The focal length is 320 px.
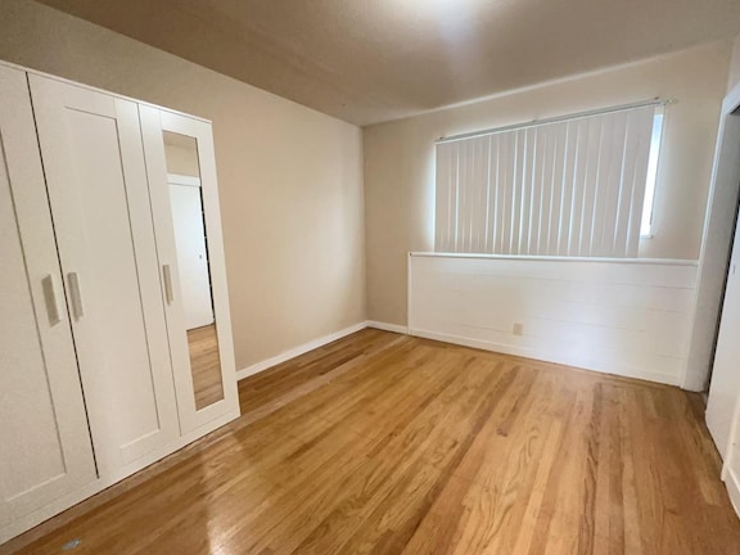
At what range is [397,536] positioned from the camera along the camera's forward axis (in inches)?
53.2

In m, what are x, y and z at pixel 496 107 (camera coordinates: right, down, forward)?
(1.25, -1.67, 3.21)

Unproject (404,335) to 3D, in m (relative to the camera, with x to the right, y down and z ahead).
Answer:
(0.44, 0.75, 4.04)

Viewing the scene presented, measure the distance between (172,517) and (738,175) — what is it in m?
3.93

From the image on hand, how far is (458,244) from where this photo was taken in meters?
3.59

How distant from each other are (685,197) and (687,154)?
1.02 ft

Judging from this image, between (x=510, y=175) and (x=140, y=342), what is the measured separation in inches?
129

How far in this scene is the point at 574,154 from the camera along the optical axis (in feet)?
9.22

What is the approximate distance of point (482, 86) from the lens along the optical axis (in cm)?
295

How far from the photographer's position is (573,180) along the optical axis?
9.31ft

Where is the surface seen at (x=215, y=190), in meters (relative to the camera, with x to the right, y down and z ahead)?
(-1.00, -0.55, 2.14)

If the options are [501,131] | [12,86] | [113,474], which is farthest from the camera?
[501,131]

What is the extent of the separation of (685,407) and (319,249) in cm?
345

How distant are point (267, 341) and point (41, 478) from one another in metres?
1.81

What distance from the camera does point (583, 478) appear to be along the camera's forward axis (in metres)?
1.63

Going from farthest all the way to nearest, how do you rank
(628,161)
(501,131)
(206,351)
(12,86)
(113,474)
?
(501,131), (628,161), (206,351), (113,474), (12,86)

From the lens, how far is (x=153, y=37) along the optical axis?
86.7 inches

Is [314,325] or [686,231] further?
[314,325]

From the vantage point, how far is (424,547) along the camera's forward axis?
4.25 feet

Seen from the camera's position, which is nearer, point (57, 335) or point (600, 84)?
point (57, 335)

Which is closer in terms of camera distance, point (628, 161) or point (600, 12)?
point (600, 12)

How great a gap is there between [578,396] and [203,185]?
3.10 m

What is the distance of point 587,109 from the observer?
2.75 m
